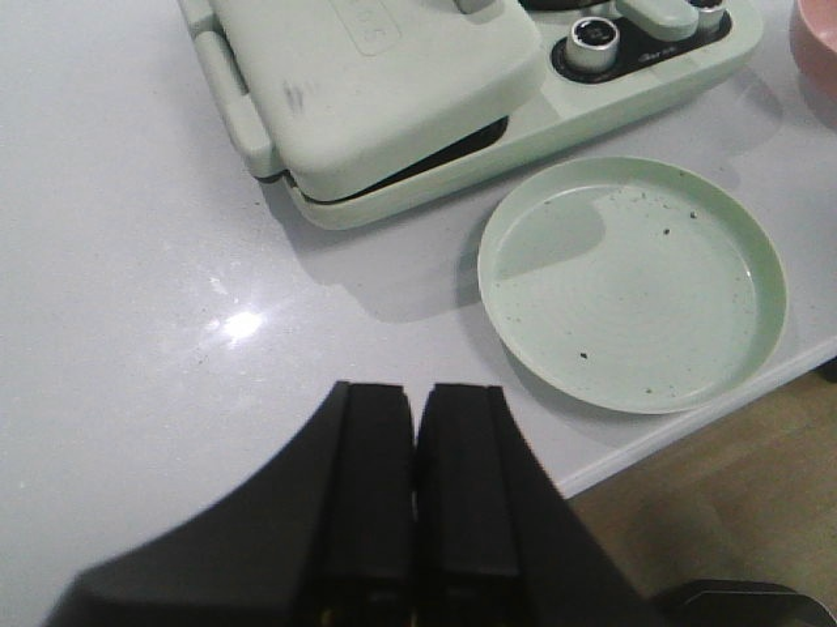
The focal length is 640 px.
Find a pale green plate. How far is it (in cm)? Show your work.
Position in the image: (632, 284)
Edge pixels: (480, 285), (784, 285)
Apparent size = 784 - 480 = 304 px
Real size ≈ 18.1 cm
Depth = focal length * real size / apparent size = 640 * 18.1 / 304 = 38.1 cm
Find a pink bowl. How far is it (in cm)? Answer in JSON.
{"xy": [808, 25], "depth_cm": 44.7}
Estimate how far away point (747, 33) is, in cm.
43.7
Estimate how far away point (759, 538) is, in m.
1.017
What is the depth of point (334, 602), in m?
0.073
